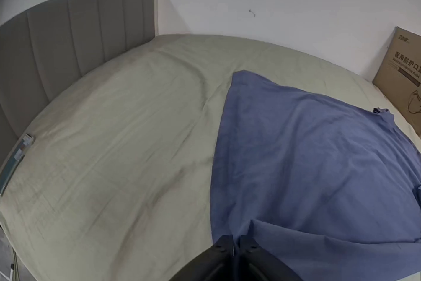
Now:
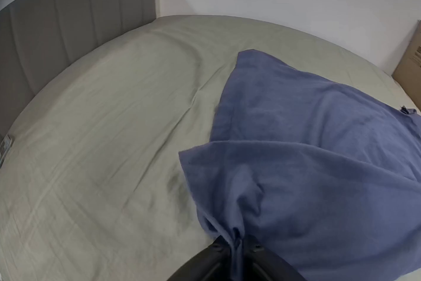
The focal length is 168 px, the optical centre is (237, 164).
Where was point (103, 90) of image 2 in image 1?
[127, 100]
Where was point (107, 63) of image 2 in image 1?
[122, 78]
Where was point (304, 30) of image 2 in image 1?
[289, 46]
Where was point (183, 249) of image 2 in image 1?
[207, 198]
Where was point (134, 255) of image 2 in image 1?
[172, 204]
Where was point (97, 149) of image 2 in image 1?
[134, 141]
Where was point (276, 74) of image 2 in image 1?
[262, 89]
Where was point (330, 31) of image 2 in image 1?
[312, 45]
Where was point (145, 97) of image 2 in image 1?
[166, 106]
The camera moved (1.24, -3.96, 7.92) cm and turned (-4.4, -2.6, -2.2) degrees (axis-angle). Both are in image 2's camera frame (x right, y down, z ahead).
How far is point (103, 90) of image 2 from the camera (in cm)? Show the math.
Match in image 1: (127, 100)
Lens distortion: too large to triangulate
Estimated depth ~ 20.2 cm
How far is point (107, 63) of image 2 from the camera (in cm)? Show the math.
Match in image 1: (122, 78)
Lens distortion: too large to triangulate
Estimated depth ~ 26.3 cm
